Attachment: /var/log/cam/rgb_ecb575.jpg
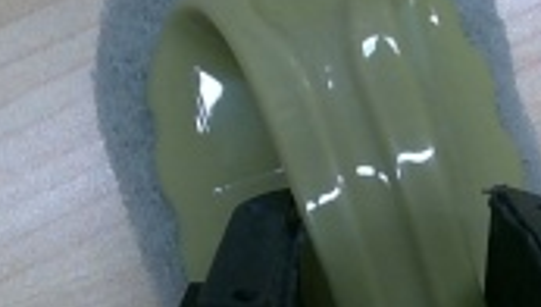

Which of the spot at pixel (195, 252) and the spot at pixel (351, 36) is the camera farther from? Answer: the spot at pixel (195, 252)
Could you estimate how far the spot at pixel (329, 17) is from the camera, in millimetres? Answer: approx. 97 mm
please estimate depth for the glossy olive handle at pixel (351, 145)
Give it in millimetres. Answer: approx. 93 mm
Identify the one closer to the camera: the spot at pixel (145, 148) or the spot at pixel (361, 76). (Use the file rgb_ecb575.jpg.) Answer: the spot at pixel (361, 76)
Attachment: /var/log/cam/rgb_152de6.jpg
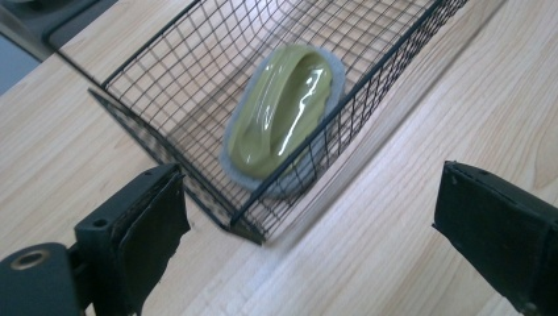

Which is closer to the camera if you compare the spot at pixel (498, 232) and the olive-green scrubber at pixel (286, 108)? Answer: the spot at pixel (498, 232)
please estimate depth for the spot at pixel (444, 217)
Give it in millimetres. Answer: approx. 89 mm
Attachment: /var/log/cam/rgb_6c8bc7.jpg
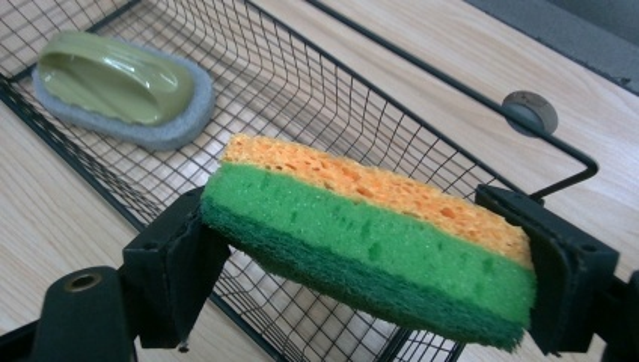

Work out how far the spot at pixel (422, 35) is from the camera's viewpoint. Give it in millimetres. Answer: approx. 318 mm
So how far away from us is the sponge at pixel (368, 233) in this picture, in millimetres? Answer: approx. 63 mm
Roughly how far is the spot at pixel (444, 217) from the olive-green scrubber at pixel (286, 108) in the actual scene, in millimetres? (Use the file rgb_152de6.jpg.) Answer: approx. 137 mm
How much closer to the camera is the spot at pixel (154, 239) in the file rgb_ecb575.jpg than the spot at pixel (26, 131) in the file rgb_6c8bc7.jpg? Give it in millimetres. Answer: 116 mm
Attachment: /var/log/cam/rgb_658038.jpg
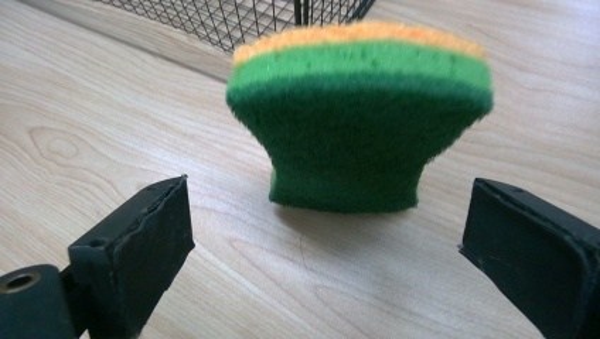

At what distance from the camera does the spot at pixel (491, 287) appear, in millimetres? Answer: approx. 146 mm
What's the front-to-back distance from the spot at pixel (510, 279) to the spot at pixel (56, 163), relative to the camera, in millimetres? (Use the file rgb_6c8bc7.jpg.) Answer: approx. 189 mm
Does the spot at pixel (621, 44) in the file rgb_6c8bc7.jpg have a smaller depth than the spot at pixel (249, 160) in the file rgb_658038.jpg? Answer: no
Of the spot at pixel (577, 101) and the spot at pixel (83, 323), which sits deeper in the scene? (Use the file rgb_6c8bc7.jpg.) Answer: the spot at pixel (577, 101)
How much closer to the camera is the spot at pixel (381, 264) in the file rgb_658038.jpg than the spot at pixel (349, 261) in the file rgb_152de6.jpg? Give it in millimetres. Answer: 43 mm
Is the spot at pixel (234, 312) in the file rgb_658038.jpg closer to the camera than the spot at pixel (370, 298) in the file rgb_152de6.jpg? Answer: yes
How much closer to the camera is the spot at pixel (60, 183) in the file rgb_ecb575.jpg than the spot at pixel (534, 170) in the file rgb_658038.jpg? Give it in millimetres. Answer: 24 mm
